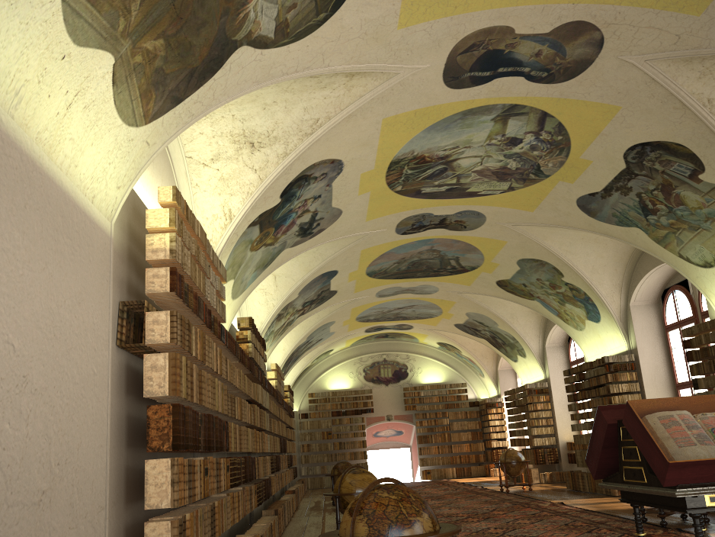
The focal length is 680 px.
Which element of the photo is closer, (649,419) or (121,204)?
(649,419)

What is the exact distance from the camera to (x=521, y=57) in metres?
10.7

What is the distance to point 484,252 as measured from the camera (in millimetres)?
20775

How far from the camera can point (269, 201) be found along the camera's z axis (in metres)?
12.1

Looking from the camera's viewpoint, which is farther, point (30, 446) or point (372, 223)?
point (372, 223)

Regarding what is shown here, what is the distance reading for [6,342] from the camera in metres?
4.53

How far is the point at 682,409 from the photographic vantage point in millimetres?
6134

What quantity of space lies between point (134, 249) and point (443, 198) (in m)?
9.71

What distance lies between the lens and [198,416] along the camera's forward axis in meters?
8.26

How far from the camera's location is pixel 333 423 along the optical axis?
115ft

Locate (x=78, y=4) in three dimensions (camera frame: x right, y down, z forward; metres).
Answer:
(-2.13, -2.01, 5.15)

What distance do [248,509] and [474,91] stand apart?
8.69m

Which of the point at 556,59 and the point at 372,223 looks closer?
the point at 556,59

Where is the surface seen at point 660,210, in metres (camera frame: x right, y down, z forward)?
(6.51, -1.25, 14.63)

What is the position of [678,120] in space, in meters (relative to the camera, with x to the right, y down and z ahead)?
(5.56, -2.57, 11.85)

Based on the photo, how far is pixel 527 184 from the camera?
15.6 meters

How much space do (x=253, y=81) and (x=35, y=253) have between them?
4.17m

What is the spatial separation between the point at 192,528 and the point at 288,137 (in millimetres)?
6197

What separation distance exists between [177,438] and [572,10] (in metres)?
7.76

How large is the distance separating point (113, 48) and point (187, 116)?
76.1 inches

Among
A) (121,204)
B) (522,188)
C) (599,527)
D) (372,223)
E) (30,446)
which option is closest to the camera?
(30,446)

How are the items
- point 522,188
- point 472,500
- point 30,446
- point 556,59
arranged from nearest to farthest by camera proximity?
1. point 30,446
2. point 556,59
3. point 522,188
4. point 472,500

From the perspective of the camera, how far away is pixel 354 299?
82.9 ft
